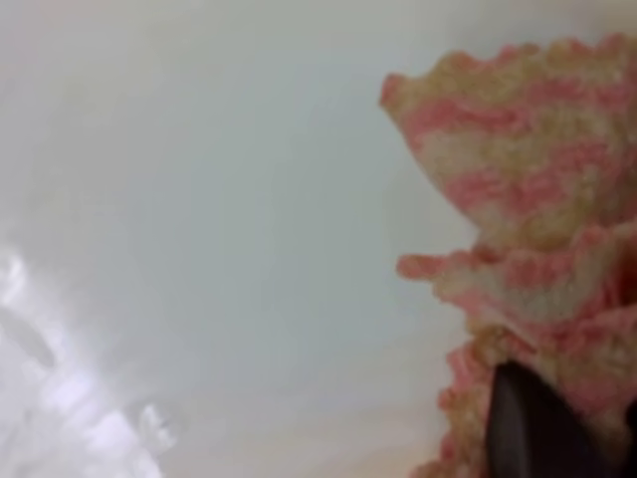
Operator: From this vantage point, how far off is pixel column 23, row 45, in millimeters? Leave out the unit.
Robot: 158
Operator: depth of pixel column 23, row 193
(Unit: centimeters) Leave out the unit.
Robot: 16.3
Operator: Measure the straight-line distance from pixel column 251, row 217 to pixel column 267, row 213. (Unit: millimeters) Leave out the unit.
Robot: 4
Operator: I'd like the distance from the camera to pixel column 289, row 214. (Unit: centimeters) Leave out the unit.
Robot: 14.5
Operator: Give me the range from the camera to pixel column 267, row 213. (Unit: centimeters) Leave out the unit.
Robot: 14.7
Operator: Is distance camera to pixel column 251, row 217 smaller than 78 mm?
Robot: no
